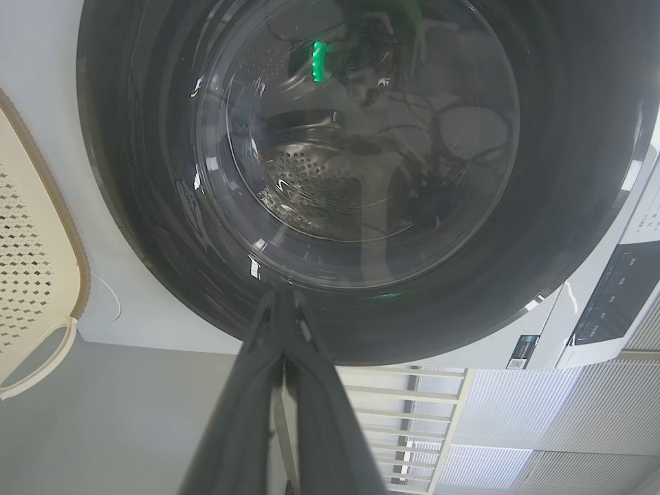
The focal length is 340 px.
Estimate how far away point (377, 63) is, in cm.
28.2
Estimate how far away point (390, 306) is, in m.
0.362
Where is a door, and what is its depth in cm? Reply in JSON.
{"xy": [575, 172], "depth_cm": 25.7}
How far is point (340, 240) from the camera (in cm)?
37.5
